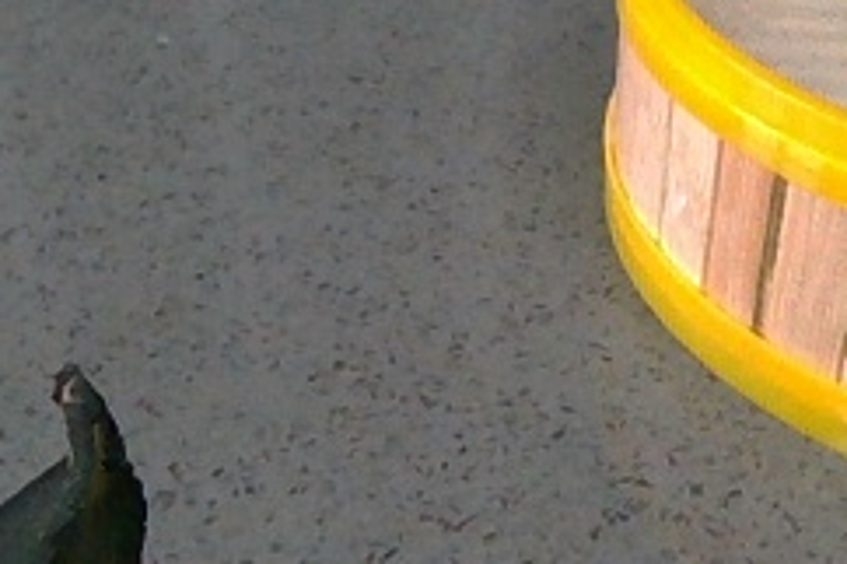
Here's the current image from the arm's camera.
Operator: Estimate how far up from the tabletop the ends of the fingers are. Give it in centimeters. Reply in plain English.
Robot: To bring its tips level with the tabletop, the hand must descend 10.7 centimetres.
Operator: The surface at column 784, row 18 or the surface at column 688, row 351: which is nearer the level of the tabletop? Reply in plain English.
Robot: The one that's lower is the surface at column 688, row 351.
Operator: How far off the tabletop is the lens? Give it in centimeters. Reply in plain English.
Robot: The camera is 17.9 centimetres above the tabletop.
